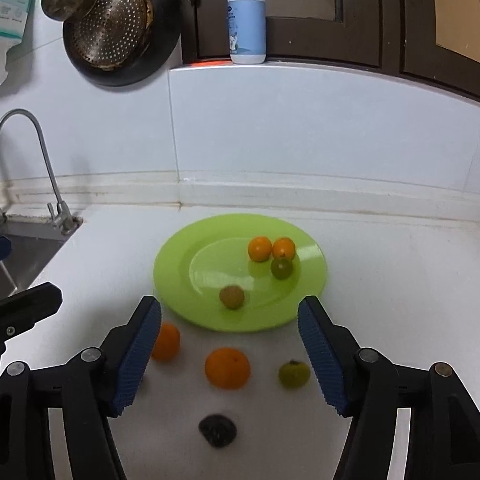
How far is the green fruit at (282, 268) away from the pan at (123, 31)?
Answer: Around 16 inches, point to point.
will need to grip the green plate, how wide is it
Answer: About 8 inches.
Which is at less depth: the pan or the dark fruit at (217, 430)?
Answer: That's the dark fruit.
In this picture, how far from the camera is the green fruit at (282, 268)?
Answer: Around 13 inches.
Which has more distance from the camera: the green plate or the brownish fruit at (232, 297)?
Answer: the green plate
